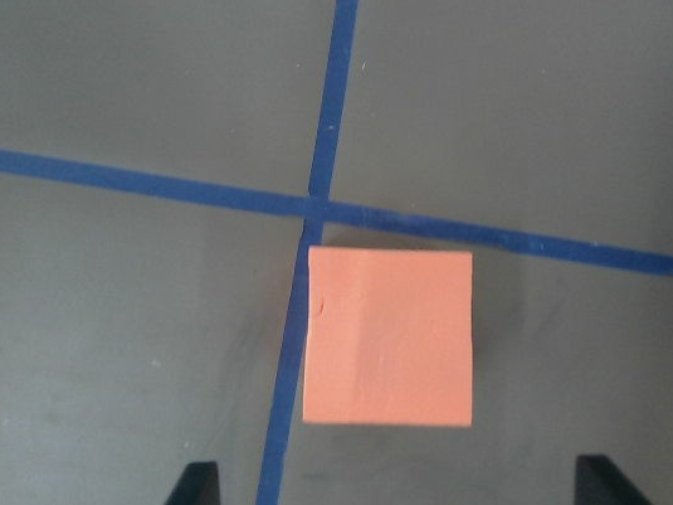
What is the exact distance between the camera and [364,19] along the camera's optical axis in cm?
26.3

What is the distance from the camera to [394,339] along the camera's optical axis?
0.674ft

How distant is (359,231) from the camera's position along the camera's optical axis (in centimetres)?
26.1

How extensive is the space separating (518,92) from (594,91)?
0.113ft

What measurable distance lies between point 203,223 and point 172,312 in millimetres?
42

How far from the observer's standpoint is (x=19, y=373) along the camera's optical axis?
10.24 inches

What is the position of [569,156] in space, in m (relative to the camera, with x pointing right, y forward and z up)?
(0.105, 0.262, 0.043)

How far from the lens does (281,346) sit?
260 mm

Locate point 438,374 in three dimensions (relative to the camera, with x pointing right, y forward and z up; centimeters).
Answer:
(3.6, 20.5, -4.3)

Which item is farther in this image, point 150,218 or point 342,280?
point 150,218

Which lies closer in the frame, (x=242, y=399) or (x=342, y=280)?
(x=342, y=280)

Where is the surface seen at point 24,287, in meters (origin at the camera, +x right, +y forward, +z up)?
(-0.138, 0.261, -0.016)

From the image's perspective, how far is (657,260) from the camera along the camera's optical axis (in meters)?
0.261

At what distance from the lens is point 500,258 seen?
26.1 cm

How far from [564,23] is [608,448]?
193 millimetres

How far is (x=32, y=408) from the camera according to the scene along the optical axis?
26.0 centimetres

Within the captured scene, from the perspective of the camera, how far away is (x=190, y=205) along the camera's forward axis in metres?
0.261

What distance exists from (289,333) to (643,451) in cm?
16.9

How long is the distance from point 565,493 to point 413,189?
0.502 ft

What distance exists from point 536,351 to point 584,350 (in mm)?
22

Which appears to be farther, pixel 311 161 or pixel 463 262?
pixel 311 161
